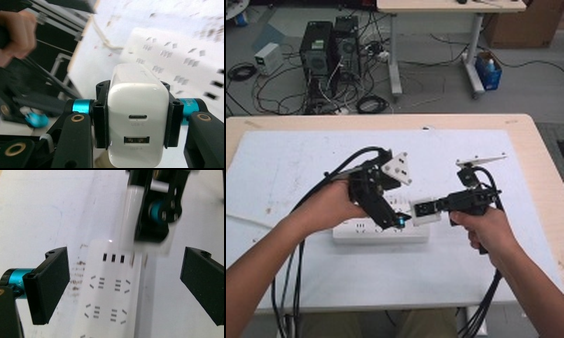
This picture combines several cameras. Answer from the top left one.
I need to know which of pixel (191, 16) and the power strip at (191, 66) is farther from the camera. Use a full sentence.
Of pixel (191, 16) and the power strip at (191, 66), the camera is farther from pixel (191, 16).

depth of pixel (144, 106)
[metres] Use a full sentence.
The distance from the camera to pixel (144, 106) is 0.075 metres.

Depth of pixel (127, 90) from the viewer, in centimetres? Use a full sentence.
Pixel (127, 90) has a depth from the camera of 7.3 centimetres.

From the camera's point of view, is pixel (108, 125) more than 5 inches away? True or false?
False

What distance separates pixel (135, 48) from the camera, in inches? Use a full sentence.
The camera is separated from pixel (135, 48) by 10.6 inches.

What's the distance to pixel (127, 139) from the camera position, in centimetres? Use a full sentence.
From where the picture was taken, pixel (127, 139) is about 8.2 centimetres away.

